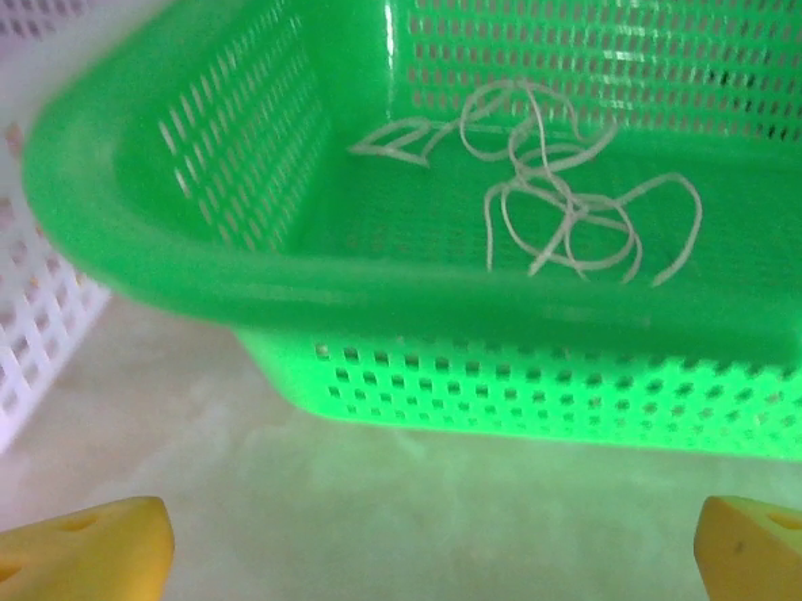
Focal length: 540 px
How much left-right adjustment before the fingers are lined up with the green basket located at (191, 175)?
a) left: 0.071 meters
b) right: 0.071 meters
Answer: a)
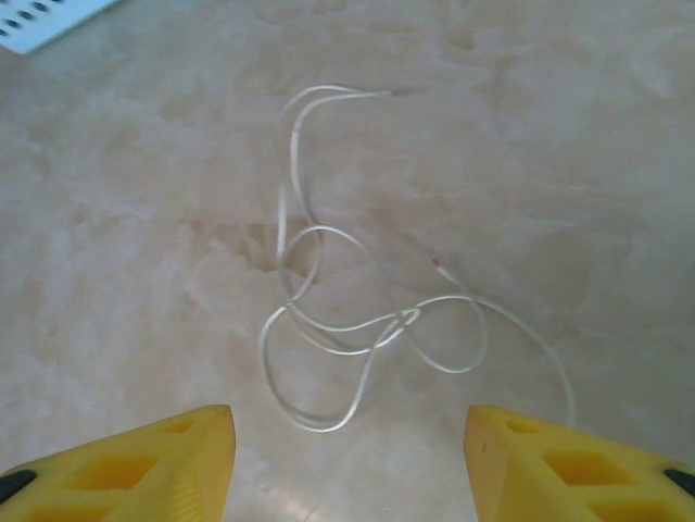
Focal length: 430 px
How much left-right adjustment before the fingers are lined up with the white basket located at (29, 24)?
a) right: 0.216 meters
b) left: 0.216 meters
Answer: b)
